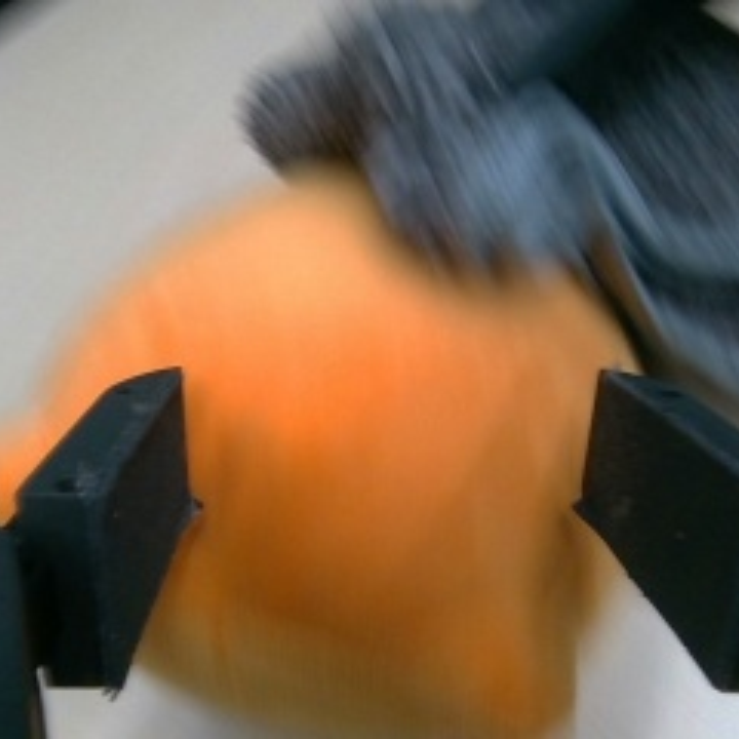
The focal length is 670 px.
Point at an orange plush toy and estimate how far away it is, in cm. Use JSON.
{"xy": [389, 571], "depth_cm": 9.3}
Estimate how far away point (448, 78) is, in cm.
12.5
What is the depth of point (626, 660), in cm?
16.3
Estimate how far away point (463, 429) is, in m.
0.095
